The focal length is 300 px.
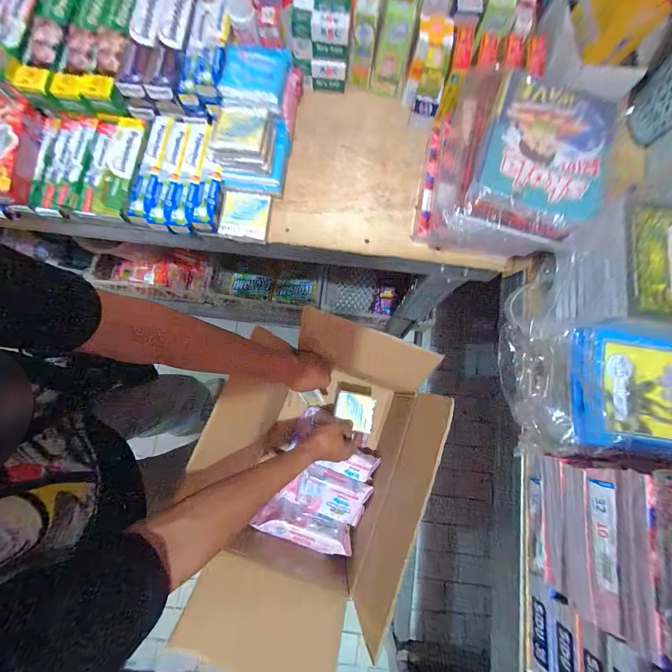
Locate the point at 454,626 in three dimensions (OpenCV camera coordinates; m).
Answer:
(0.401, 0.981, 1.013)

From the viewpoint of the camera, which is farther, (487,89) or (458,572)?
(458,572)

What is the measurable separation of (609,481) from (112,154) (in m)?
0.82

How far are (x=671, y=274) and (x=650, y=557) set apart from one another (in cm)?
31.1

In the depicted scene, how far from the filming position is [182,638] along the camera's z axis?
0.47m

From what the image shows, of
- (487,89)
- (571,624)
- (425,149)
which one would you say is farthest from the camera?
(425,149)

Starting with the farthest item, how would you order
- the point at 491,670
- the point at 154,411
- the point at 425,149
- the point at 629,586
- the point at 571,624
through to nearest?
1. the point at 491,670
2. the point at 154,411
3. the point at 425,149
4. the point at 571,624
5. the point at 629,586

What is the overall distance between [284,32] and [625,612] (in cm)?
86.8

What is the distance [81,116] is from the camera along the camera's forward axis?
48.9cm

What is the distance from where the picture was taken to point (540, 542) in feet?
1.32

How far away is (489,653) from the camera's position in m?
0.94

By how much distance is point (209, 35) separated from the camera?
1.579ft

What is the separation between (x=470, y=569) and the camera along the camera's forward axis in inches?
43.14

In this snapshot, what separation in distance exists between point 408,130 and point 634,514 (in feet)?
2.06

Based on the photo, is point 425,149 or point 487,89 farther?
point 425,149

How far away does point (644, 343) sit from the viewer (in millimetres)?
393

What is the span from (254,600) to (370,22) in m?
0.96

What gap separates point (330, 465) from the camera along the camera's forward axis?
2.210 ft

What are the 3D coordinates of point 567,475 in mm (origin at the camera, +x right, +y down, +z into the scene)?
(292, 176, 378)

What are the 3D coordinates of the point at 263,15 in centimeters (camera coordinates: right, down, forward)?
(-11.1, -49.1, 46.1)

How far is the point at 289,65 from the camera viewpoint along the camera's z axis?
0.49 m

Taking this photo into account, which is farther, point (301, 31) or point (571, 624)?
point (301, 31)

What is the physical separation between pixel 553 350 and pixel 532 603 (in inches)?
13.60
